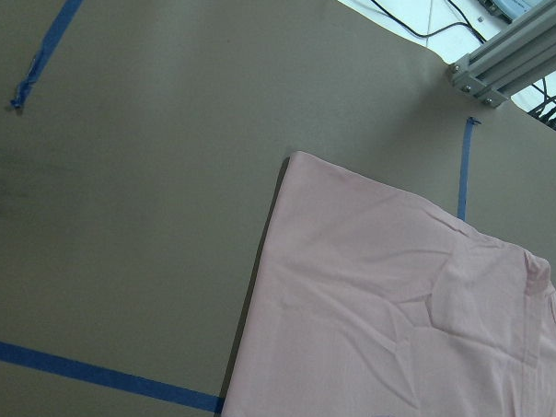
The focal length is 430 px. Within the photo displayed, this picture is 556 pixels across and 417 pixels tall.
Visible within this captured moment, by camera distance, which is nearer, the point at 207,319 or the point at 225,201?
the point at 207,319

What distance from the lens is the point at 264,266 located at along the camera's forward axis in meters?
0.333

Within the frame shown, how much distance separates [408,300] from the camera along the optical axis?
38.0cm

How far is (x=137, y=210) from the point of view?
30.6 centimetres

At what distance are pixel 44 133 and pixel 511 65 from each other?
43.9 cm

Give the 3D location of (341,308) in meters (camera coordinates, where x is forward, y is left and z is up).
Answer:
(0.350, -0.052, -0.082)

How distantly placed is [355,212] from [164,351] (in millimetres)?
198

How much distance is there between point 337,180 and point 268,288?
0.393 feet

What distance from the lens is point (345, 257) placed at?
0.366 metres

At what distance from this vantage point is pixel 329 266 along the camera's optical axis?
0.356 metres

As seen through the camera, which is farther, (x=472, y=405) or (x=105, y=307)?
(x=472, y=405)

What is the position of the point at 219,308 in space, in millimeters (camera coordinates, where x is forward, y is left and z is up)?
(311, 43, -73)

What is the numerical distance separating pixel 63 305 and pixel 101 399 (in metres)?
0.063

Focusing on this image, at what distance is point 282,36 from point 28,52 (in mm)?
217

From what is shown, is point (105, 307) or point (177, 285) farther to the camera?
point (177, 285)

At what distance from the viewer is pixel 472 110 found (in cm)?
49.2

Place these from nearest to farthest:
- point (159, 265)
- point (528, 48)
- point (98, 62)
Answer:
point (159, 265), point (98, 62), point (528, 48)

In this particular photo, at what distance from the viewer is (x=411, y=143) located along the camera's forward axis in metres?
0.439

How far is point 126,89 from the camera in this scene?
0.329 metres

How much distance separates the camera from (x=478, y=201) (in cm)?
45.5

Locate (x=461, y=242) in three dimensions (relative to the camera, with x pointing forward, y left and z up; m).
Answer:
(0.426, -0.181, -0.034)

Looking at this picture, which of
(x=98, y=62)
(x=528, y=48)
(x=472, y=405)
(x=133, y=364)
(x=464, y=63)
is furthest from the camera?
(x=464, y=63)

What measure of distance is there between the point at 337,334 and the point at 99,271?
0.608ft
